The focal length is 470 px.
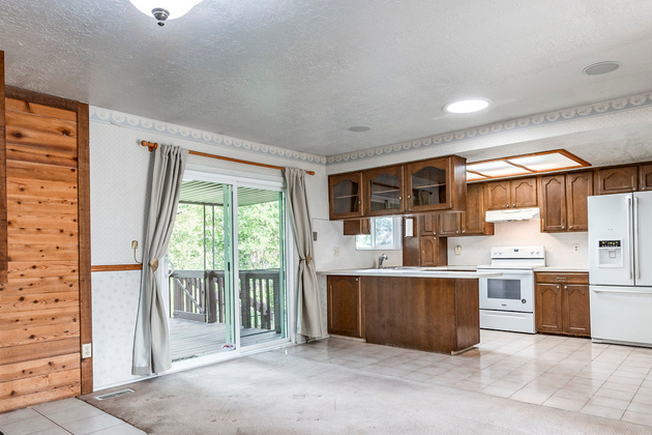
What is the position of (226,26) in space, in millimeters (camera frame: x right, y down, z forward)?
(-546, -1044, 2626)

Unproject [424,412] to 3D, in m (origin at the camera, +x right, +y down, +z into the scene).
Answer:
(0.69, 1.37, 3.18)

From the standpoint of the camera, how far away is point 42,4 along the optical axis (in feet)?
7.88

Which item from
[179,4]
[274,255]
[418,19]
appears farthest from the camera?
[274,255]

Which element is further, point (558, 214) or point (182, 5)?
point (558, 214)

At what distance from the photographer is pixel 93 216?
4.02 metres

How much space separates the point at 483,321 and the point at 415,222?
1692 mm

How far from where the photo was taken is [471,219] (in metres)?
6.83

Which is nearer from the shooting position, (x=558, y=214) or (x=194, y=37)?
(x=194, y=37)

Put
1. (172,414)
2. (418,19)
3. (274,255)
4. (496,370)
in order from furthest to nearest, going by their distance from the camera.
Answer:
(274,255) → (496,370) → (172,414) → (418,19)

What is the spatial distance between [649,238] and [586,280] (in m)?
0.87

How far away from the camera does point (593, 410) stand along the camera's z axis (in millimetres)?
3141

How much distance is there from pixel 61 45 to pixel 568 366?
482cm

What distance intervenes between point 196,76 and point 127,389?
8.58ft

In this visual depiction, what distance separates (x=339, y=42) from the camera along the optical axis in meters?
2.85

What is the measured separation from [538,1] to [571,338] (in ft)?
15.2

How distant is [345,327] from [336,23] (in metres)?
4.19

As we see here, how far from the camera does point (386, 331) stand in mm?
5531

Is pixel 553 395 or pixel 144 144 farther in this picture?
pixel 144 144

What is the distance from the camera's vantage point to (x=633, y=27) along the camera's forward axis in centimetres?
266

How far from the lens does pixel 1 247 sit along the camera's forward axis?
9.54 ft

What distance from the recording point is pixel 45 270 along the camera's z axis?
370cm

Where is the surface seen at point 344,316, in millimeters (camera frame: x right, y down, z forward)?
(241, 1291, 5980)
